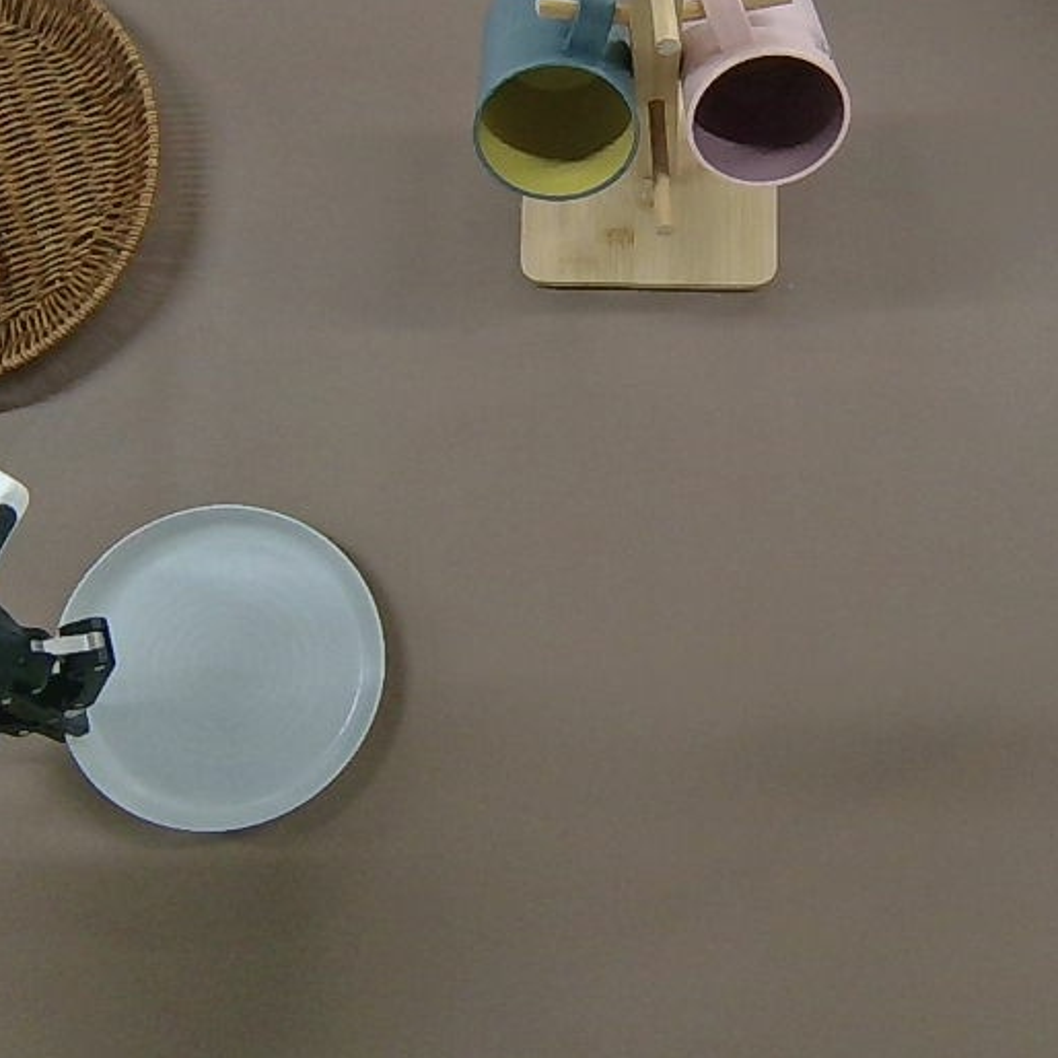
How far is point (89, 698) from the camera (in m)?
0.764
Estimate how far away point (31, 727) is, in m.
0.766
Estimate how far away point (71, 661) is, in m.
0.734
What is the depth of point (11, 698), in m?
0.710
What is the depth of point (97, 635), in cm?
73.5
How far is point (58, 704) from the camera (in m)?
0.763
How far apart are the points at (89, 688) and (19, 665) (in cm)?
6.7
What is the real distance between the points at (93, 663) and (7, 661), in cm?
5.4
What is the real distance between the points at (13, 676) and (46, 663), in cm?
2.7
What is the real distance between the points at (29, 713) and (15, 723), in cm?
2.3
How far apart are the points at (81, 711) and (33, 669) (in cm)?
8.7
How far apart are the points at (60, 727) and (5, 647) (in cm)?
12.0
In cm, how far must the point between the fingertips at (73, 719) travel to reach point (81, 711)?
2.9
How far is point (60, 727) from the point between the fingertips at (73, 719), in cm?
3.0
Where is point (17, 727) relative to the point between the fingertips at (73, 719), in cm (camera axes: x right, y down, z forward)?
-0.6, -0.7, -5.3
